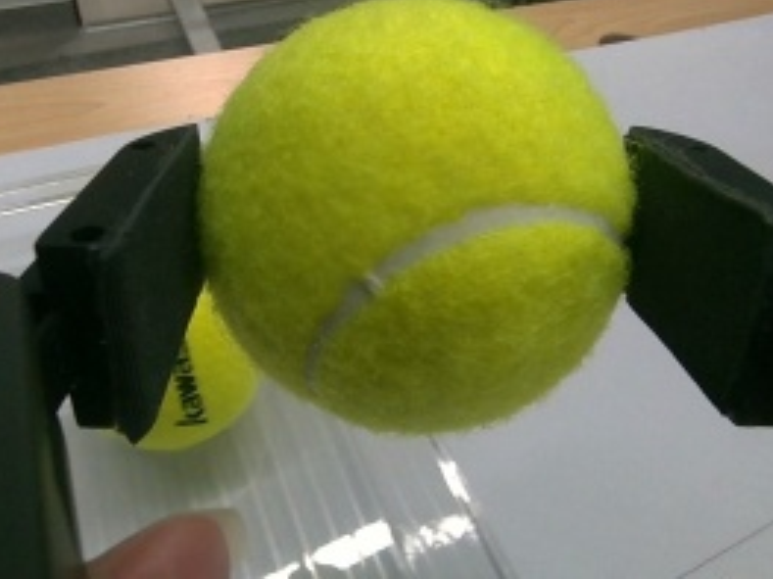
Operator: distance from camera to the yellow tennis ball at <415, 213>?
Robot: 2.6 in
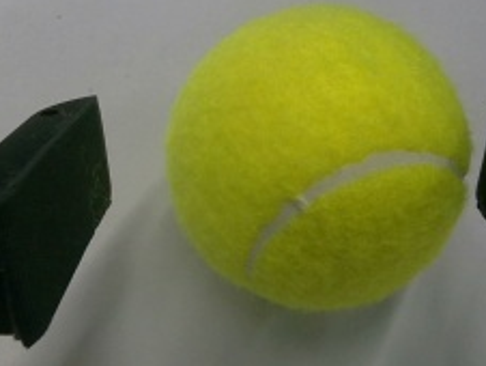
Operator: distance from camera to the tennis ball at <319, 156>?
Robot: 3.0 in
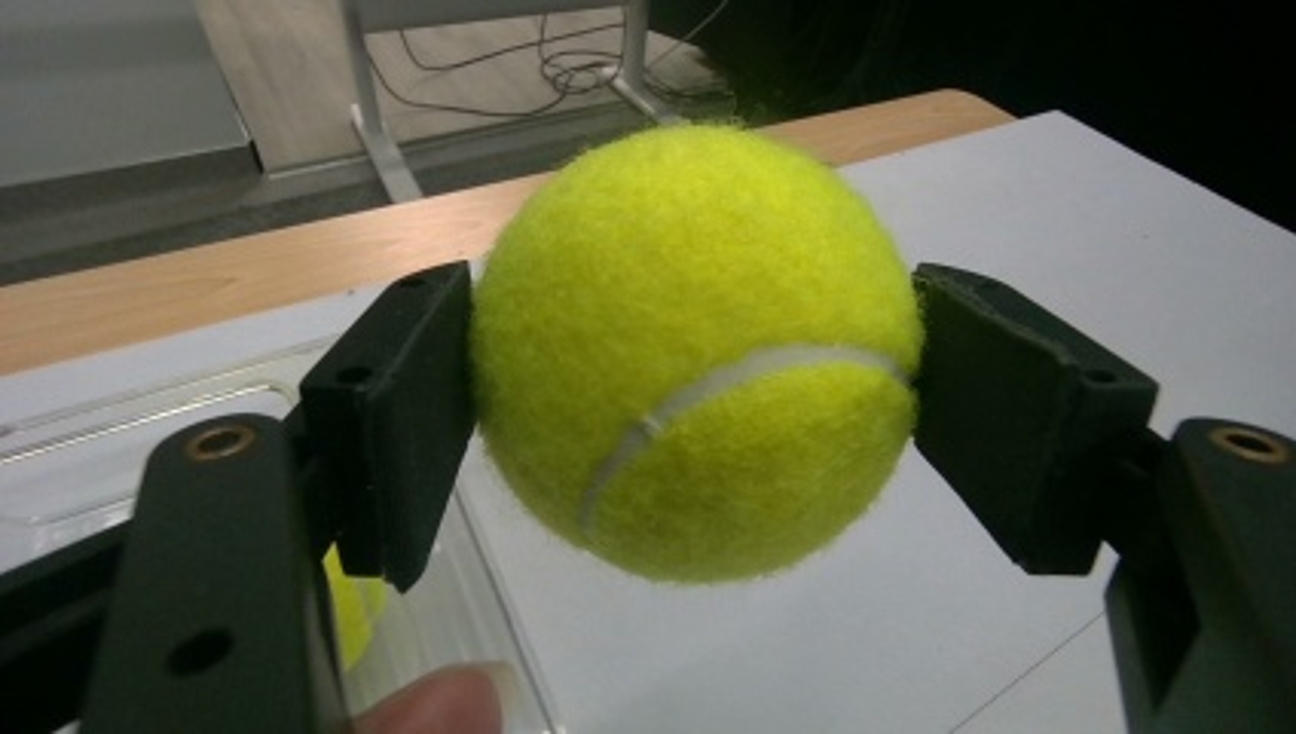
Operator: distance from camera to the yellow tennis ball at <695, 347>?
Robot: 2.6 in
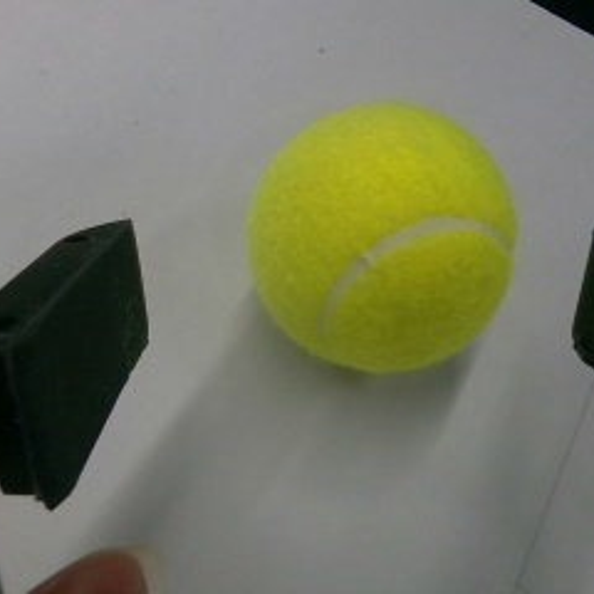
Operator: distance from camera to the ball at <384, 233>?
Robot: 4.2 in
